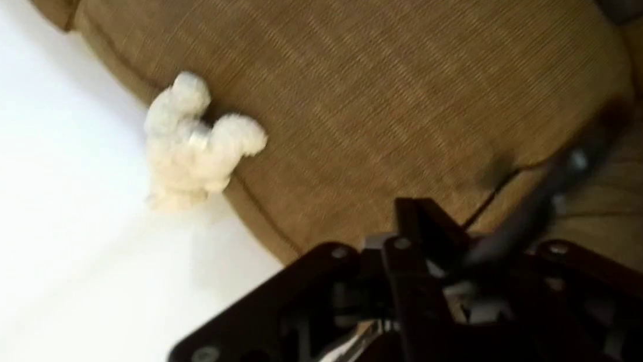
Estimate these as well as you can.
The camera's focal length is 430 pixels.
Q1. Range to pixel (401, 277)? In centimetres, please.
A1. 10.3cm

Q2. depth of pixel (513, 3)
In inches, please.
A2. 15.3in

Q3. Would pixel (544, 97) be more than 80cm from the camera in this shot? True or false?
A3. false

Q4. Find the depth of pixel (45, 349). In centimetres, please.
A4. 51.7cm

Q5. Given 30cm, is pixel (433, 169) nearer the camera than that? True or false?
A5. false

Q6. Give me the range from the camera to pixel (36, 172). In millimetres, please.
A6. 549mm

